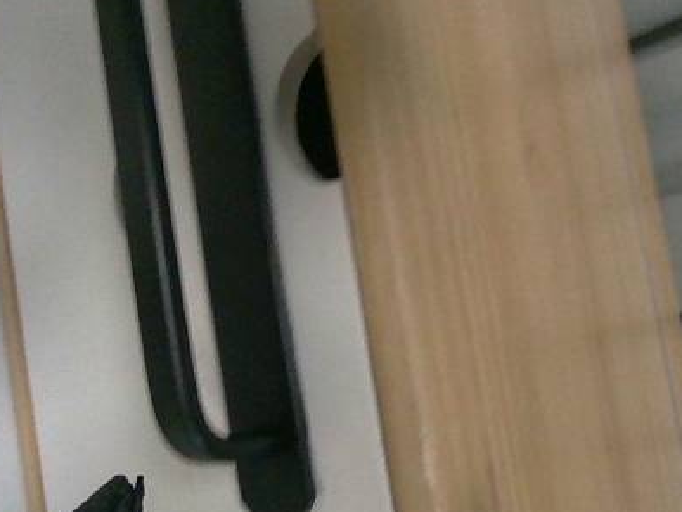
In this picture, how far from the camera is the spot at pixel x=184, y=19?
0.194 m.
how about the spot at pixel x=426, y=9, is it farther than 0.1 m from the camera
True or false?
True.
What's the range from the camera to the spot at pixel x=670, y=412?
0.318 m.
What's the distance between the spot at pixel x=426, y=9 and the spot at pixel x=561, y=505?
0.153 m.
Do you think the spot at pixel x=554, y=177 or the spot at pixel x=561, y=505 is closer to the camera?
The spot at pixel x=561, y=505.
